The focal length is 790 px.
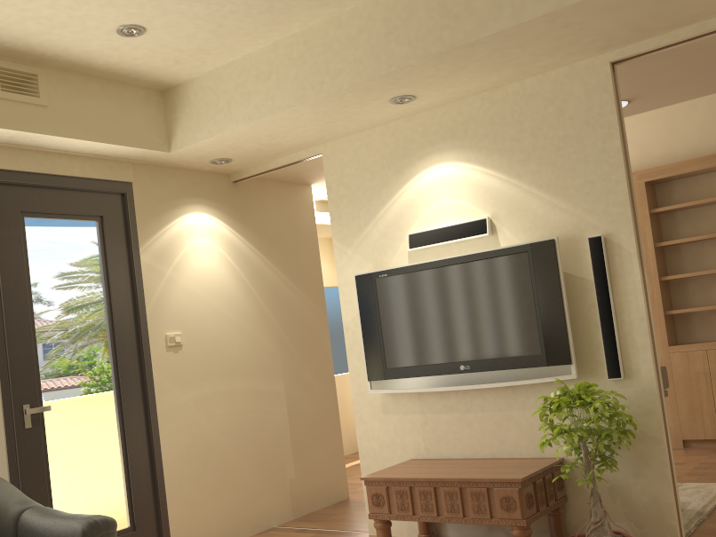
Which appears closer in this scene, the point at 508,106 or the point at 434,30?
the point at 434,30

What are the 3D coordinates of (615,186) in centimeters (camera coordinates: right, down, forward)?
(134, -43, 411)

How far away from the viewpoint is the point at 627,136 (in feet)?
24.0

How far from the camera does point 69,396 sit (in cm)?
461

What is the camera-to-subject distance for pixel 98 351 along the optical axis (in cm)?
481

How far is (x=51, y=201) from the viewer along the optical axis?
4690mm

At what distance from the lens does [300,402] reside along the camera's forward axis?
609 cm

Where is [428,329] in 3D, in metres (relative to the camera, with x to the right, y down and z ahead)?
(0.42, 0.37, 4.67)

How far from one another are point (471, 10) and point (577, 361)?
6.25 ft

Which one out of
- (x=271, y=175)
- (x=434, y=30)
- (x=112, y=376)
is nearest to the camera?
(x=434, y=30)

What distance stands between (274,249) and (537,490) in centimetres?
294

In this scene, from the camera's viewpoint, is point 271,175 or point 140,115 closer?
point 140,115

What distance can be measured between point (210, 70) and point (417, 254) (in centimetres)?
168

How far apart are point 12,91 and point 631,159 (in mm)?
5273

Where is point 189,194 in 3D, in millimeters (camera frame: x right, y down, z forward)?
(-1174, -513, 5521)

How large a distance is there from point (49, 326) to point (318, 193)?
3013mm

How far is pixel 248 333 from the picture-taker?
5761 mm

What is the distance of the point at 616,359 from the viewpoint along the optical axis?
4.07 meters

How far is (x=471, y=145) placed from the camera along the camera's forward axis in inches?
182

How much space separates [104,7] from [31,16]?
1.15ft

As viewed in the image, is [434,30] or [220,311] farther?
[220,311]

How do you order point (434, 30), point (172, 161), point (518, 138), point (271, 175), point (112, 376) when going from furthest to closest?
point (271, 175)
point (172, 161)
point (112, 376)
point (518, 138)
point (434, 30)

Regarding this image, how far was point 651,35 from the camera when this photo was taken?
3.97m
